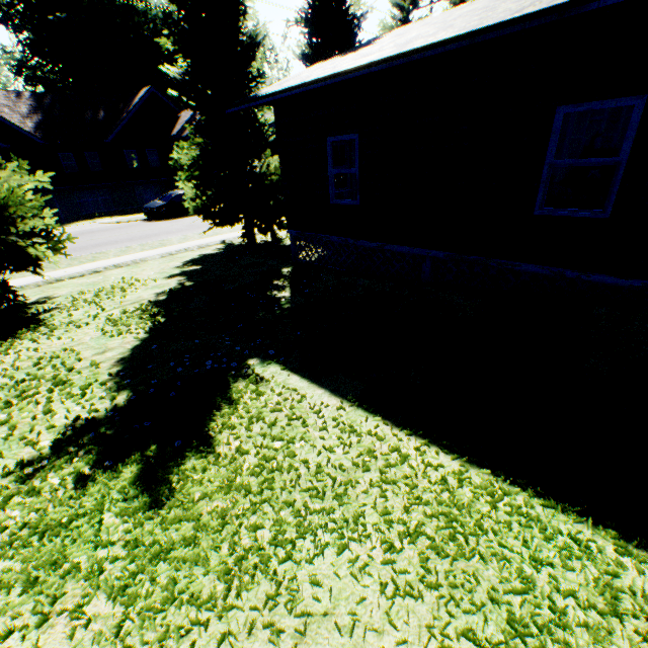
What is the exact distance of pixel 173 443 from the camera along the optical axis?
4.03 meters

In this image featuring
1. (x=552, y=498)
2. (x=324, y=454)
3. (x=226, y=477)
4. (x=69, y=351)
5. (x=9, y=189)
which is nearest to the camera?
(x=552, y=498)

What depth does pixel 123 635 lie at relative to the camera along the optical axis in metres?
2.39

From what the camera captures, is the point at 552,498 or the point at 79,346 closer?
the point at 552,498

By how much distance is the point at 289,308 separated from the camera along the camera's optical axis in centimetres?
756

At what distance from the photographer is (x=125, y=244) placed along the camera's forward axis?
15.8 meters

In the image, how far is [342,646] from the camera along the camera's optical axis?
7.48 feet

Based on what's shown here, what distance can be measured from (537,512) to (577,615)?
724 millimetres

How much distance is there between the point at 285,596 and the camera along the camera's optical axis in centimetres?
257

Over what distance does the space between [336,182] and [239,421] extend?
1483 centimetres

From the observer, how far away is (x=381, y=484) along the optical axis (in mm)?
3340

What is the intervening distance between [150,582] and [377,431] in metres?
2.58

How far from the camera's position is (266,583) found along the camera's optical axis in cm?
261

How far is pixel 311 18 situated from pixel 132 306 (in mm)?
13958

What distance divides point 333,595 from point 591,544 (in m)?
2.13

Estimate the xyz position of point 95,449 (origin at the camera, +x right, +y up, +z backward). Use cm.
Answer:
(-288, -158, -409)

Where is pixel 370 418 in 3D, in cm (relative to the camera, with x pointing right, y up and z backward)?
(59, -122, -417)

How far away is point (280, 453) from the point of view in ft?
12.6

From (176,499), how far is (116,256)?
503 inches

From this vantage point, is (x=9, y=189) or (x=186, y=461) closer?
(x=186, y=461)

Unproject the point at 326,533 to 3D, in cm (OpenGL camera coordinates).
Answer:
(2, -192, -298)

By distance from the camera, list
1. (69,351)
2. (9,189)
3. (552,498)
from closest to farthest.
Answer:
(552,498) < (69,351) < (9,189)
